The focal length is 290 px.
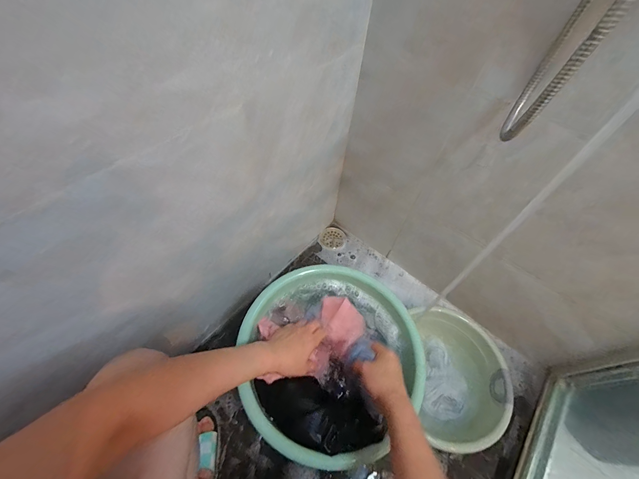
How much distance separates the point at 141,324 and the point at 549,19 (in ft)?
2.647

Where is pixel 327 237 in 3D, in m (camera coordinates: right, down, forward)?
(0.029, -0.006, 0.988)

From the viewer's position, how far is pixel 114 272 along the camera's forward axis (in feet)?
1.358

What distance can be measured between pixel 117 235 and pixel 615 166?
729 mm

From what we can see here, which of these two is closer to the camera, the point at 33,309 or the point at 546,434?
the point at 33,309

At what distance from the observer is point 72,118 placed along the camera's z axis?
27.8 cm

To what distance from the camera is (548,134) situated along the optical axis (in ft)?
1.540

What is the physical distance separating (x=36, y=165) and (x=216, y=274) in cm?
38.8

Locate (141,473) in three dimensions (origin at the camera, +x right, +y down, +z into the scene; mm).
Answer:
(-216, 285, 347)

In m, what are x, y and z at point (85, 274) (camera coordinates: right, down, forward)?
(-0.314, 0.047, 0.384)

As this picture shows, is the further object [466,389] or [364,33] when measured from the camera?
[466,389]

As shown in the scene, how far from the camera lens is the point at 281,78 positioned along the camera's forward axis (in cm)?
45.8

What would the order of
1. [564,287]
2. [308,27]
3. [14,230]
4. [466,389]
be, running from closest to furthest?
[14,230]
[308,27]
[564,287]
[466,389]

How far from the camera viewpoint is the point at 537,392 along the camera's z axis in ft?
2.456

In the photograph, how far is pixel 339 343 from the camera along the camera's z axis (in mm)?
521

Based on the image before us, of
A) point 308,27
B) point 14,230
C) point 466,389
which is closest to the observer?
point 14,230

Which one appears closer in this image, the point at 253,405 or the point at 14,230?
the point at 14,230

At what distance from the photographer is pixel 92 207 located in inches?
13.60

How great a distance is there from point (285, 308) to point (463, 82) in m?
0.525

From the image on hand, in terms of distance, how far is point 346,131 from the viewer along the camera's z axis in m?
0.720

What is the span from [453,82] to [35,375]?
0.821 metres

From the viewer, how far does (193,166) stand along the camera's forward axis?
0.422 metres

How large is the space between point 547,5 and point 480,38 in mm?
86
